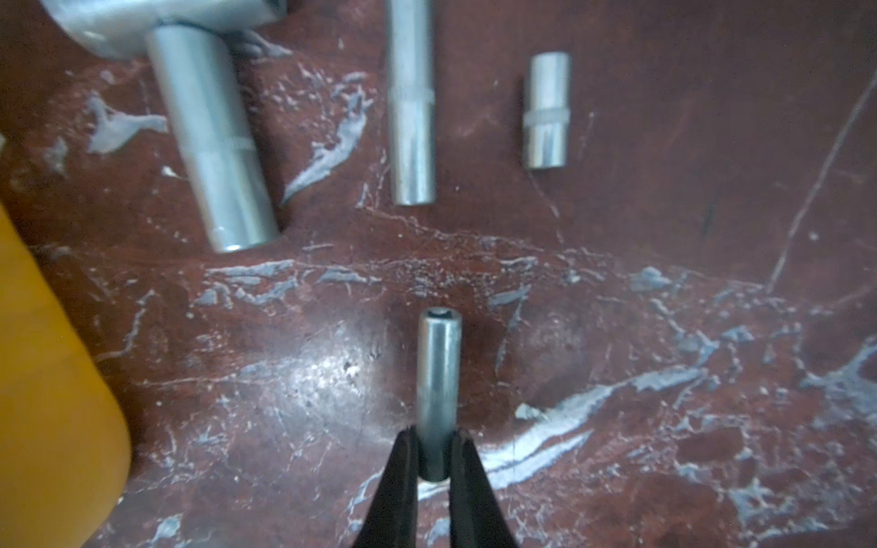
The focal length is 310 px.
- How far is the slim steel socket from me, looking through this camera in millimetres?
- 85 mm.
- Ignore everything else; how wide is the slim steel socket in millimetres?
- 12 mm.
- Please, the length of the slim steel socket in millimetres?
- 47 mm.
